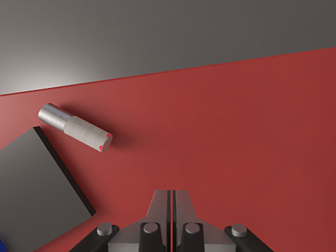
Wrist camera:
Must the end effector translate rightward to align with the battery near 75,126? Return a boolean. false
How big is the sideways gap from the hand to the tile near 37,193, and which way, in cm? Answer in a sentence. The lateral move that lines the hand up with the tile near 37,193 is 13.1 centimeters left.
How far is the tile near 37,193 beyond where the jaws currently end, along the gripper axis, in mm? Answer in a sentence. The axial distance from the jaws to the tile near 37,193 is 92 millimeters.
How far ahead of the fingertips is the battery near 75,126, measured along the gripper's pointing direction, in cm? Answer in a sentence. Projected onto the approach axis, the distance from the fingertips to the battery near 75,126 comes to 8.2 centimeters.
